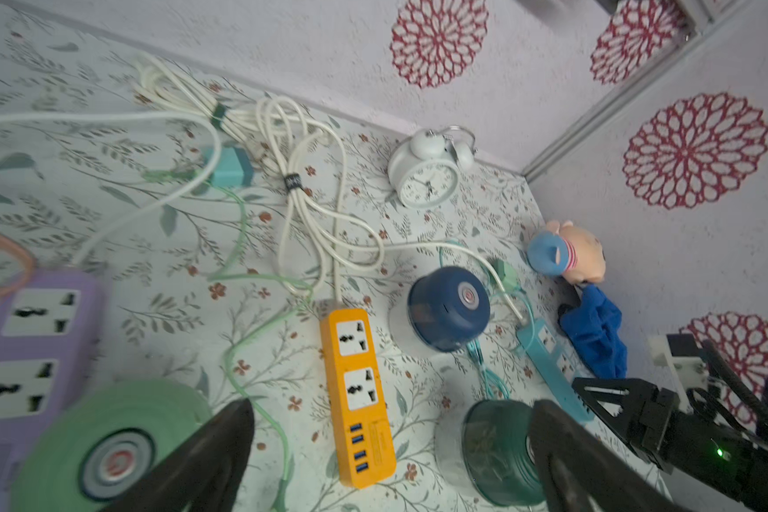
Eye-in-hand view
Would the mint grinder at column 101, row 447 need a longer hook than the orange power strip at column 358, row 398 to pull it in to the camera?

no

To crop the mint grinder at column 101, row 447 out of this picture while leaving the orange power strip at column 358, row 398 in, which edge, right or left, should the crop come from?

left

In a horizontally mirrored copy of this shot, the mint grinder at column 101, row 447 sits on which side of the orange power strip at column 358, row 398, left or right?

right

